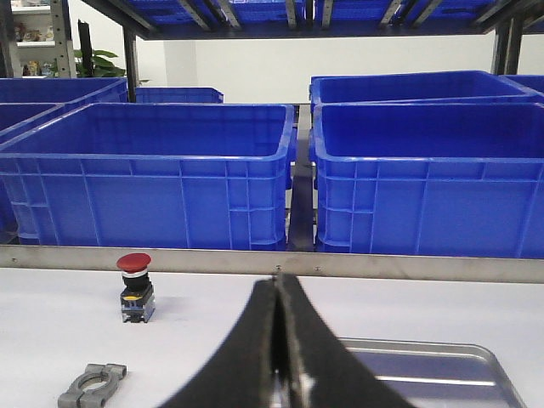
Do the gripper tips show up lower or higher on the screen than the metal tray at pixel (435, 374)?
higher

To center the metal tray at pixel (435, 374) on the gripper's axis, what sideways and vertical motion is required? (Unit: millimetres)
right 155, down 234

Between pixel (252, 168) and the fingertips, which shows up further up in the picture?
pixel (252, 168)

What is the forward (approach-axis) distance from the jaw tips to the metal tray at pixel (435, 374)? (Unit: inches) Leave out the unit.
8.8

